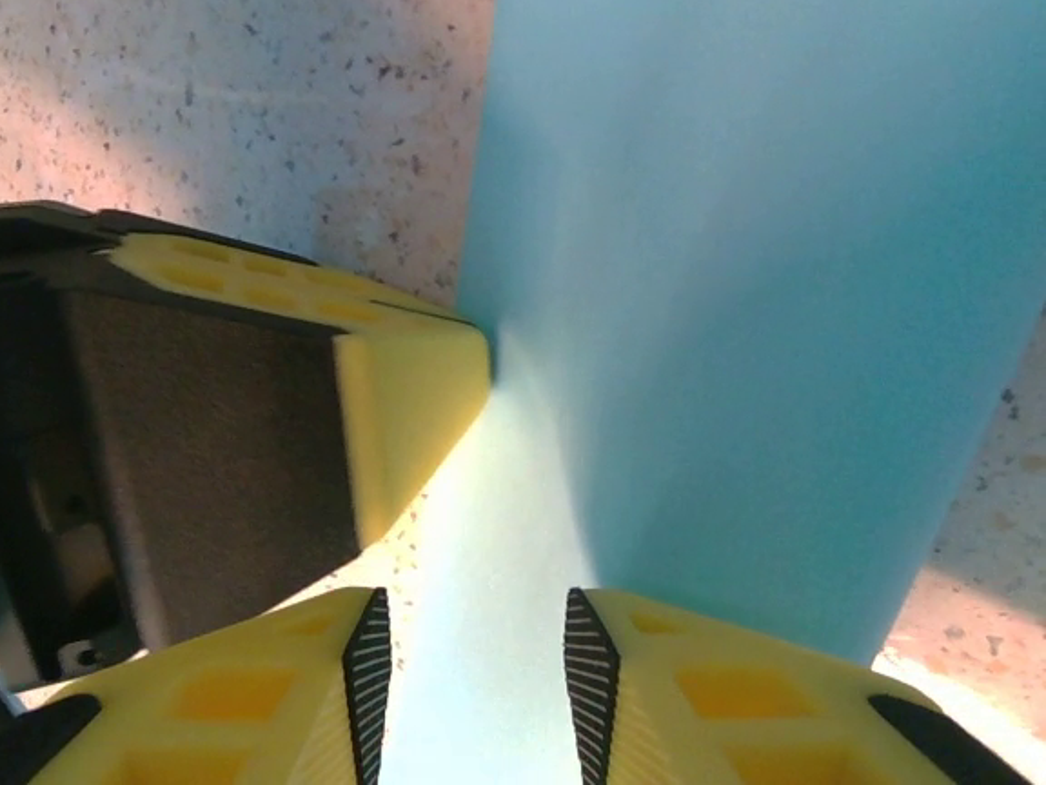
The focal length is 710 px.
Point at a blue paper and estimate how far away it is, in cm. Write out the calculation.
Pixel: (752, 280)
Edges: (463, 310), (998, 389)
Apparent span = sqrt((998 - 463)^2 + (389 - 310)^2) = 541 px
Actual span: about 8.3 cm
Depth = focal length * actual span / apparent span = 710 * 8.3 / 541 = 10.9 cm
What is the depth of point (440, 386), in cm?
11.7
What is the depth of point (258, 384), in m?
0.094
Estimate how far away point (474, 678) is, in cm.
15.4
